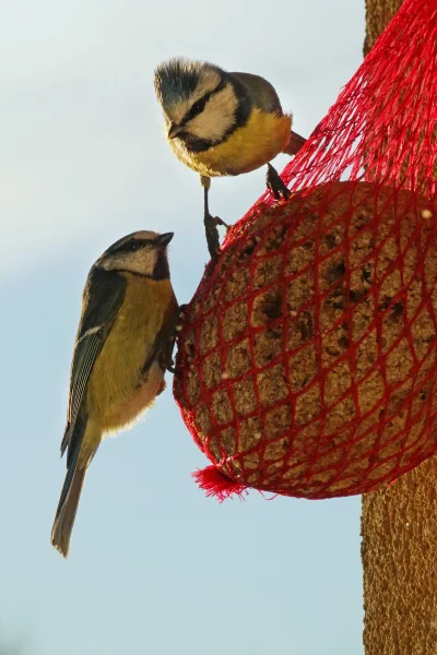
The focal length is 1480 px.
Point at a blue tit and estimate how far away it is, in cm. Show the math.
Position in the image: (115, 356)
Edge pixels: (60, 550), (152, 231)
Size in pixels = sqrt((152 - 60)**2 + (550 - 231)**2) = 332 px
Physical size ~ 11.2 cm
Distance from the camera = focal length * physical size / size in pixels = 1480 * 11.2 / 332 = 49.9 cm
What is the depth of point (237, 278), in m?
0.415
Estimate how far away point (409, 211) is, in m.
0.413
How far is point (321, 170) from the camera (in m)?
0.446
